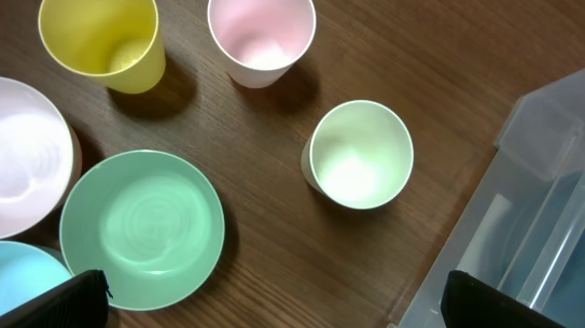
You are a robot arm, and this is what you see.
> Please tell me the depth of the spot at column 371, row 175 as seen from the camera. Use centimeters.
31.8 centimeters
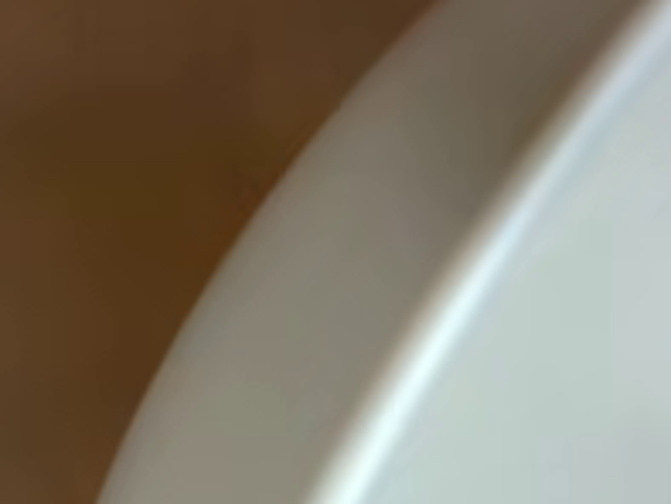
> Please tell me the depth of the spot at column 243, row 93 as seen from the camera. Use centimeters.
22.5 centimeters
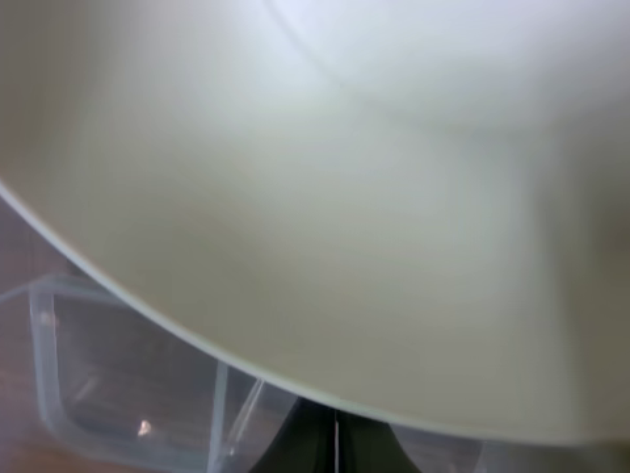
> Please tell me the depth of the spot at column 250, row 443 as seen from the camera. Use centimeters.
17.3 centimeters
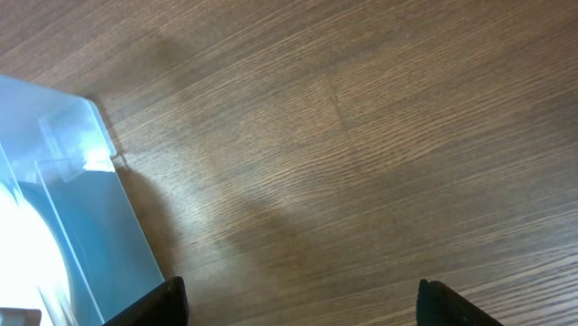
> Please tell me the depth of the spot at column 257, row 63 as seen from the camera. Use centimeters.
33.9 centimeters
